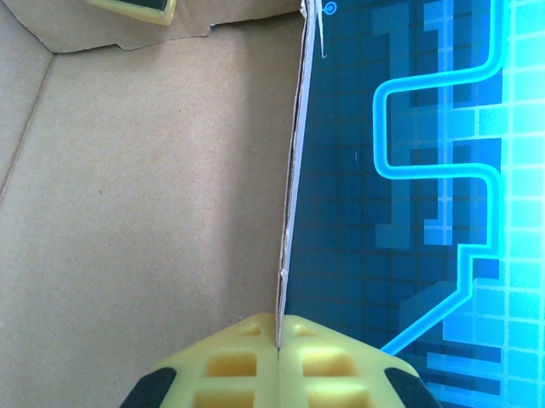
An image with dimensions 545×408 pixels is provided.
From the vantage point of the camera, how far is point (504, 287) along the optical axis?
1.344ft

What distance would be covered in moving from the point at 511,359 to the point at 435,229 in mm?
183

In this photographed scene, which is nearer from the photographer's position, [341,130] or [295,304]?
[341,130]

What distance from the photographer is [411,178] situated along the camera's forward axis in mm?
442

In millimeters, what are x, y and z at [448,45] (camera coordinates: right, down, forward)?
(218, -203, 412)

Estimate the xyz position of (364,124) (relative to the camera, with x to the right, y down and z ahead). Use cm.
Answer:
(12.6, -11.5, 45.9)

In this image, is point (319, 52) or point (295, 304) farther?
point (295, 304)

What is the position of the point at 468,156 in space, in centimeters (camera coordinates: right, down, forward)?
(24.4, -6.3, 41.4)

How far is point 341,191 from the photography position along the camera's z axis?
48.0 cm

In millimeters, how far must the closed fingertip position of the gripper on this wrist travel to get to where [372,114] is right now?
418

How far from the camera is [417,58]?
1.399 feet

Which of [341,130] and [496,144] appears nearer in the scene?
[496,144]

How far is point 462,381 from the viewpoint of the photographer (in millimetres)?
436

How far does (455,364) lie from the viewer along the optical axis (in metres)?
0.44

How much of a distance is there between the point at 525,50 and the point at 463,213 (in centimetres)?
20.0

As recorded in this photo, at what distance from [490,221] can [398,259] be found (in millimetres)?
121

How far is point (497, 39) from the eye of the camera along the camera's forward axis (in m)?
0.39

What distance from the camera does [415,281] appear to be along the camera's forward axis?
45.0 cm

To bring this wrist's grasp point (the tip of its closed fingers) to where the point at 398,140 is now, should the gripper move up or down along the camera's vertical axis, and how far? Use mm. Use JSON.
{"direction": "up", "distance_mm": 124}

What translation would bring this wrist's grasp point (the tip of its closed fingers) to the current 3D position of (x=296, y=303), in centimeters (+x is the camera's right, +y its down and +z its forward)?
(3.5, 11.6, 43.0)

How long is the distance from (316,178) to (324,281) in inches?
6.09

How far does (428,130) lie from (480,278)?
0.656ft

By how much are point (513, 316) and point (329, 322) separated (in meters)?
0.24

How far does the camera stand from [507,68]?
39.1cm
